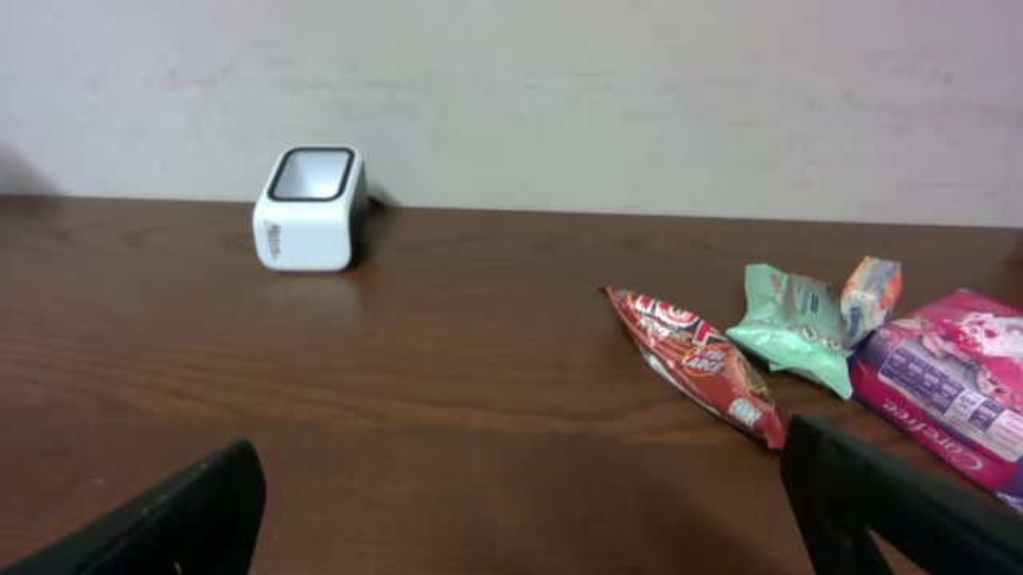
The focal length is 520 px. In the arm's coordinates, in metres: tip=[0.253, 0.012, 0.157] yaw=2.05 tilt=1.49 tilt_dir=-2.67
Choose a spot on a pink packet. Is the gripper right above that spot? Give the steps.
Pink packet: at (959, 392)
Where the gripper would land: below the picture
Offset right in the picture ≈ 0.257 m
Offset up in the picture ≈ 0.160 m
Picture right, in the arm's axes = (cos(yaw), sin(yaw)) = (cos(2.05), sin(2.05)) = (-0.461, 0.887)
Picture up, in the arm's axes = (-sin(yaw), cos(yaw)) = (-0.887, -0.461)
Move = offset right × picture right + offset up × picture up = 0.257 × (-0.461, 0.887) + 0.160 × (-0.887, -0.461) = (-0.260, 0.154) m
Target = tip + move = (0.253, 0.012) + (-0.260, 0.154) = (-0.007, 0.166) m
Length of the move = √((-0.260)² + 0.154²) = 0.302 m
Lined up (within 0.02 m)? 0.302 ≥ 0.02, so no
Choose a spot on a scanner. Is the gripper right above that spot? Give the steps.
Scanner: at (309, 208)
Where the gripper would land: below the picture
Offset right in the picture ≈ -0.176 m
Offset up in the picture ≈ 0.372 m
Picture right, in the arm's axes = (cos(yaw), sin(yaw)) = (cos(2.05), sin(2.05)) = (-0.461, 0.887)
Picture up, in the arm's axes = (-sin(yaw), cos(yaw)) = (-0.887, -0.461)
Move = offset right × picture right + offset up × picture up = -0.176 × (-0.461, 0.887) + 0.372 × (-0.887, -0.461) = (-0.249, -0.328) m
Target = tip + move = (0.253, 0.012) + (-0.249, -0.328) = (0.004, -0.316) m
Length of the move = √((-0.249)² + (-0.328)²) = 0.412 m
Lined up (within 0.02 m)? 0.412 ≥ 0.02, so no
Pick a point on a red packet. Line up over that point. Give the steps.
Red packet: at (694, 366)
Where the gripper would land: below the picture
Offset right in the picture ≈ 0.125 m
Offset up in the picture ≈ 0.209 m
Picture right, in the arm's axes = (cos(yaw), sin(yaw)) = (cos(2.05), sin(2.05)) = (-0.461, 0.887)
Picture up, in the arm's axes = (-sin(yaw), cos(yaw)) = (-0.887, -0.461)
Move = offset right × picture right + offset up × picture up = 0.125 × (-0.461, 0.887) + 0.209 × (-0.887, -0.461) = (-0.243, 0.015) m
Target = tip + move = (0.253, 0.012) + (-0.243, 0.015) = (0.010, 0.027) m
Length of the move = √((-0.243)² + 0.015²) = 0.243 m
Lined up before moving (within 0.02 m)? 0.243 ≥ 0.02, so no
